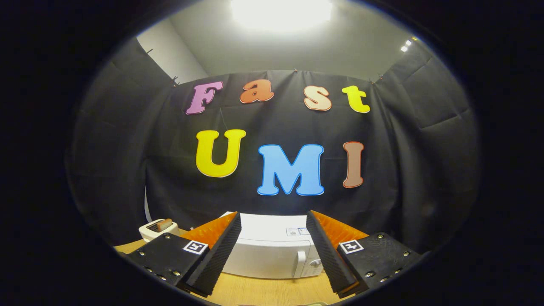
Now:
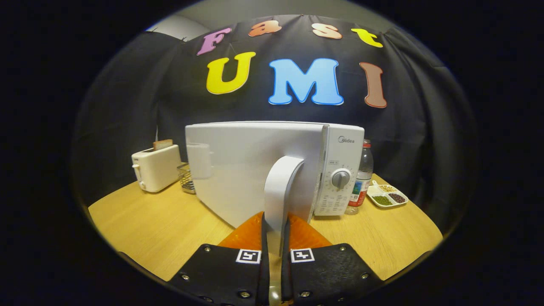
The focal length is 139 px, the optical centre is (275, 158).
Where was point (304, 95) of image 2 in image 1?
[290, 188]
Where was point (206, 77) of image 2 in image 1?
[196, 152]
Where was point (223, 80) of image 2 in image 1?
[213, 161]
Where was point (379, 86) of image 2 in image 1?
[358, 164]
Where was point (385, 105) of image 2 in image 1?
[361, 182]
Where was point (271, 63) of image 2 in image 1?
[260, 149]
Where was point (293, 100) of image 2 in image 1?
[280, 192]
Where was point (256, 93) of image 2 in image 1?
[246, 179]
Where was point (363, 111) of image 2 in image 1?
[340, 194]
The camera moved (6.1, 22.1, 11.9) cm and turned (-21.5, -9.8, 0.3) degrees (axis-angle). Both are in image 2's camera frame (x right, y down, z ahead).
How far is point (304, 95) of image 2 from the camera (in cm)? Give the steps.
Match in image 1: (290, 188)
Lens distortion: too large to triangulate
Estimated depth ≈ 54.1 cm
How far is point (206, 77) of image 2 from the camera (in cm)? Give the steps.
Match in image 1: (196, 152)
Lens distortion: too large to triangulate
Estimated depth ≈ 59.6 cm
